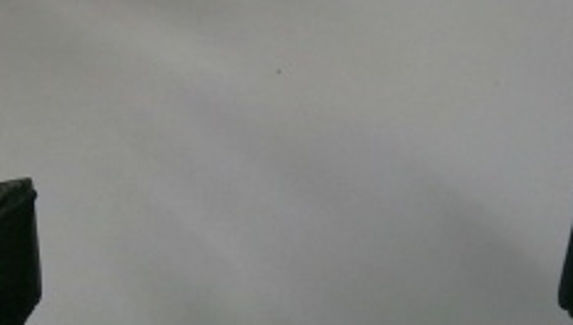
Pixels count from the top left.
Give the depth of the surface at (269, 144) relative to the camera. 18.0 centimetres.
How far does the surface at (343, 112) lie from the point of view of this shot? 18.7 centimetres.
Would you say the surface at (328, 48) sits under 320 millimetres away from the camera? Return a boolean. True
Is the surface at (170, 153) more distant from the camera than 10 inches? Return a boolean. False
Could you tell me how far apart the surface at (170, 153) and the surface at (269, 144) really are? 3.3 centimetres.
